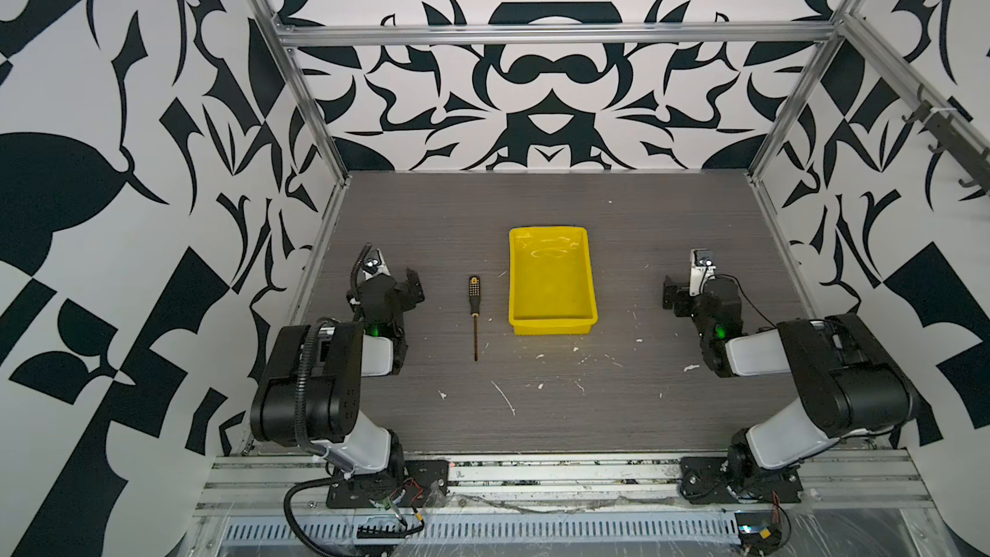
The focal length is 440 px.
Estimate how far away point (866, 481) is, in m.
0.77
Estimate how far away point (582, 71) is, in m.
1.04
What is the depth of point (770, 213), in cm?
121.0
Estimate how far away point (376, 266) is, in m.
0.82
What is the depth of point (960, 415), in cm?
67.8
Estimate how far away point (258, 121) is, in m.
0.92
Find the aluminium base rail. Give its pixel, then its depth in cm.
(580, 474), 76.5 cm
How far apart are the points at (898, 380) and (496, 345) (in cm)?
65.5
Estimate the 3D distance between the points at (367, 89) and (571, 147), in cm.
54.7
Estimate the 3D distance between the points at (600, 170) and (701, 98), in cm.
33.0
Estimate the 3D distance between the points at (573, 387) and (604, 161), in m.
0.65
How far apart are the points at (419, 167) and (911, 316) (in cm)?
115.5
